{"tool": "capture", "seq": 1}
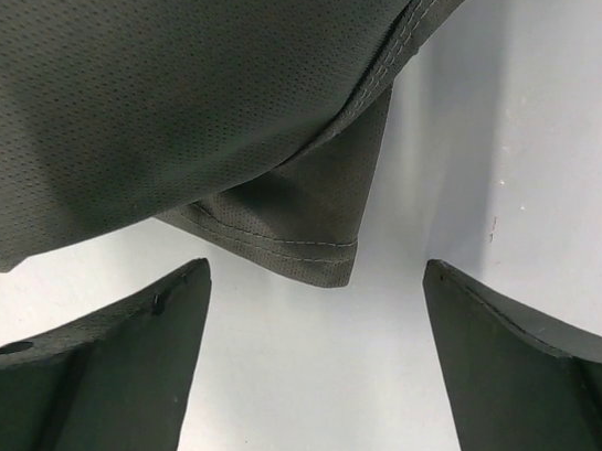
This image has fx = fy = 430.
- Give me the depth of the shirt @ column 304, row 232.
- 146 millimetres
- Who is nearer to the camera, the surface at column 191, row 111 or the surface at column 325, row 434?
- the surface at column 191, row 111
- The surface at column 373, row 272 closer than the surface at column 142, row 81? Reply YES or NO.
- NO
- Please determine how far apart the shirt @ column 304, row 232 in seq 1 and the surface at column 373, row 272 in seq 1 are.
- 32 millimetres
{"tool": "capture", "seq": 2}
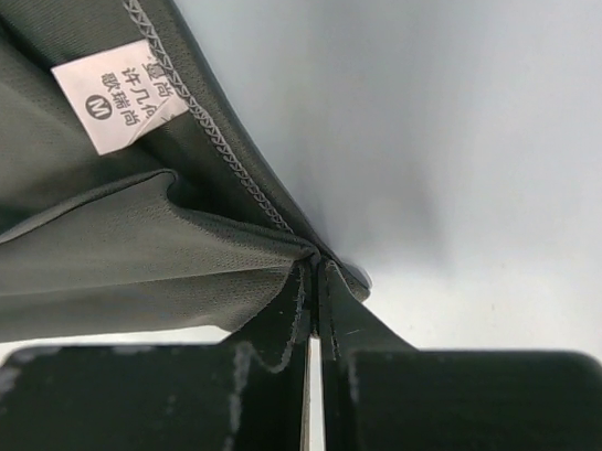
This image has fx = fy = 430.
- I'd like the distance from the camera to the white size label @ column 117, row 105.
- 119 millimetres
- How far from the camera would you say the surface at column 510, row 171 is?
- 108 millimetres
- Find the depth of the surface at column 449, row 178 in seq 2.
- 114 millimetres
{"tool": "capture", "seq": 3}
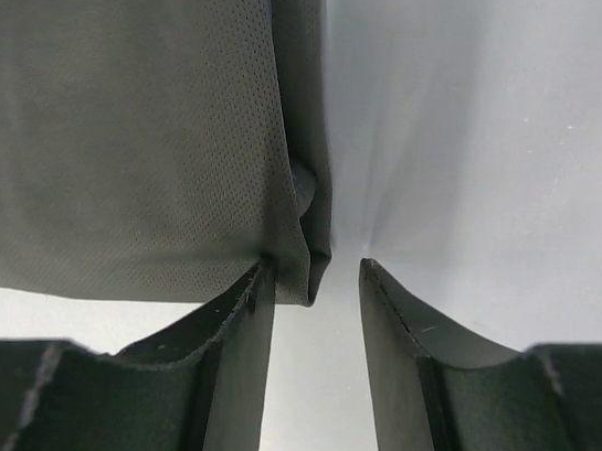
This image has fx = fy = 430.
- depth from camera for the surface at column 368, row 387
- 188 millimetres
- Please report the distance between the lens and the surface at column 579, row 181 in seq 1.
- 131 millimetres
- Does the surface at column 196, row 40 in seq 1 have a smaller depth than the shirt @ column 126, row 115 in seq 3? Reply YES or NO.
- YES
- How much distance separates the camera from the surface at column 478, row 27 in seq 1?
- 119 millimetres
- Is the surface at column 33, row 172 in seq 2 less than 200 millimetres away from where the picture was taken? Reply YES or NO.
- YES
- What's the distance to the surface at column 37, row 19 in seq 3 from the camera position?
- 130 millimetres
